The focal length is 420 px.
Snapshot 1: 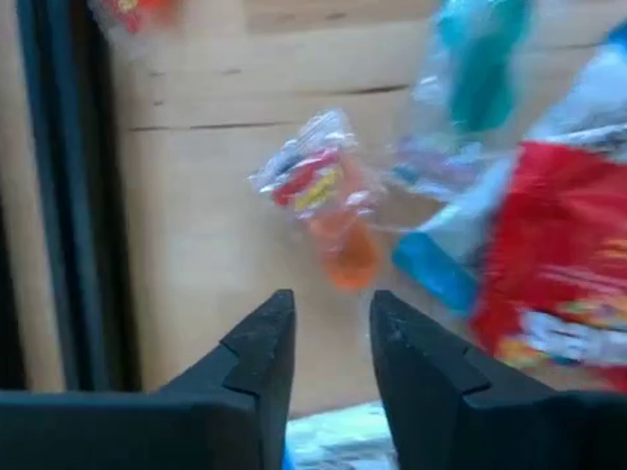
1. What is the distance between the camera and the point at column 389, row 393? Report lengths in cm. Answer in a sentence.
The point at column 389, row 393 lies at roughly 9 centimeters from the camera.
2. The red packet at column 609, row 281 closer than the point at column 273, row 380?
no
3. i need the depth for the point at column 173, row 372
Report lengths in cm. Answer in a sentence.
From the lens, the point at column 173, row 372 is about 16 centimeters away.
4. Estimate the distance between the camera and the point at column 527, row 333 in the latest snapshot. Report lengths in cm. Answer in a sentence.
The point at column 527, row 333 in the latest snapshot lies at roughly 13 centimeters from the camera.
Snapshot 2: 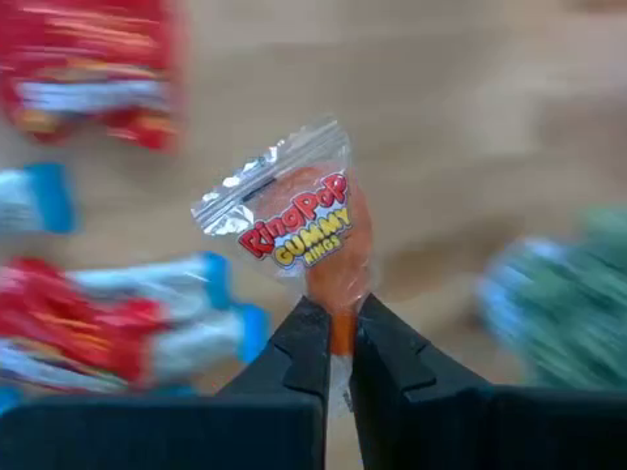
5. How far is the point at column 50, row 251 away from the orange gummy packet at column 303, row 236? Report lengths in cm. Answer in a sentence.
distance from the point at column 50, row 251 to the orange gummy packet at column 303, row 236 is roughly 16 centimeters
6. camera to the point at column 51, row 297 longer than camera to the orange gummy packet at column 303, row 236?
yes
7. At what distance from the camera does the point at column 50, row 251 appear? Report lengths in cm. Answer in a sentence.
The camera depth at the point at column 50, row 251 is 20 centimeters.
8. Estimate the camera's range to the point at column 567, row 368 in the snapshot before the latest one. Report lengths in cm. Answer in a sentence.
The point at column 567, row 368 in the snapshot before the latest one has a depth from the camera of 14 centimeters.
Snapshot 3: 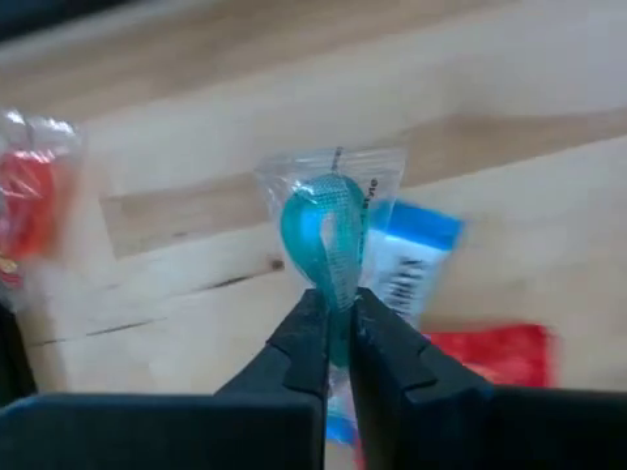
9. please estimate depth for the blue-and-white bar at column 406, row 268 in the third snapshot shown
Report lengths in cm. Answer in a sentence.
The distance between the lens and the blue-and-white bar at column 406, row 268 in the third snapshot shown is 16 centimeters.
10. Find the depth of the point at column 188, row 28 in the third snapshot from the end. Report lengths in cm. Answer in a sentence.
The camera sees the point at column 188, row 28 in the third snapshot from the end at a depth of 14 centimeters.
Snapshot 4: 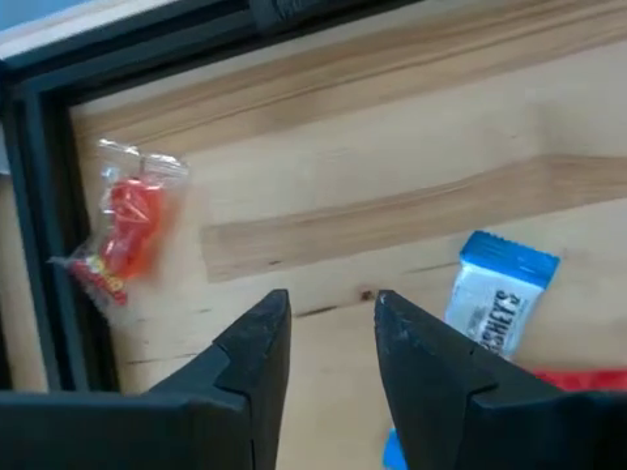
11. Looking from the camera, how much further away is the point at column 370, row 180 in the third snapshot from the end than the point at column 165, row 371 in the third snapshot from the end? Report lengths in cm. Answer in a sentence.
The depth of the point at column 370, row 180 in the third snapshot from the end exceeds that of the point at column 165, row 371 in the third snapshot from the end by 6 centimeters.
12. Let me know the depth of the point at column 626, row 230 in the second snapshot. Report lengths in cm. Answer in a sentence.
The depth of the point at column 626, row 230 in the second snapshot is 24 centimeters.
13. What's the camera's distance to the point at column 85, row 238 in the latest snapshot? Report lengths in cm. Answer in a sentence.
From the look of it, the point at column 85, row 238 in the latest snapshot is 18 centimeters from the camera.
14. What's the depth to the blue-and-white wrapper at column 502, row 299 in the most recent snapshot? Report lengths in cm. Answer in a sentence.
The blue-and-white wrapper at column 502, row 299 in the most recent snapshot lies at roughly 16 centimeters from the camera.
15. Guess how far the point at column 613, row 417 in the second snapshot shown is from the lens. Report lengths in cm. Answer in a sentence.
The camera is separated from the point at column 613, row 417 in the second snapshot shown by 4 centimeters.
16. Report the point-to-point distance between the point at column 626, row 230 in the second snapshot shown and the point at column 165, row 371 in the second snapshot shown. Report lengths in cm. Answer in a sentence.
In the real scene, the point at column 626, row 230 in the second snapshot shown and the point at column 165, row 371 in the second snapshot shown are separated by 27 centimeters, point to point.
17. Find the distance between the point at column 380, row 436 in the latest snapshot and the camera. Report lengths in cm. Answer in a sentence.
The camera's distance to the point at column 380, row 436 in the latest snapshot comes out to 17 centimeters.
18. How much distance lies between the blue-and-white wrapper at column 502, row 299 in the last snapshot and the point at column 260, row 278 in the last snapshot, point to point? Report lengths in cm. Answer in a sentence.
As the crow flies, the blue-and-white wrapper at column 502, row 299 in the last snapshot to the point at column 260, row 278 in the last snapshot is 9 centimeters.
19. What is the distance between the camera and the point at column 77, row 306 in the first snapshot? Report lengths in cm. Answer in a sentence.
Seen from the camera, the point at column 77, row 306 in the first snapshot lies at a depth of 15 centimeters.
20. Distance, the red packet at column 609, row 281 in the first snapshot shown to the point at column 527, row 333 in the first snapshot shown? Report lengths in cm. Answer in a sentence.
The point at column 527, row 333 in the first snapshot shown lies at a distance from the red packet at column 609, row 281 in the first snapshot shown of about 3 centimeters.
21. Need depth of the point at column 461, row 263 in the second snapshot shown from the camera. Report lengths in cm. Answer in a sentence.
Along the camera's viewing axis, the point at column 461, row 263 in the second snapshot shown is 33 centimeters out.
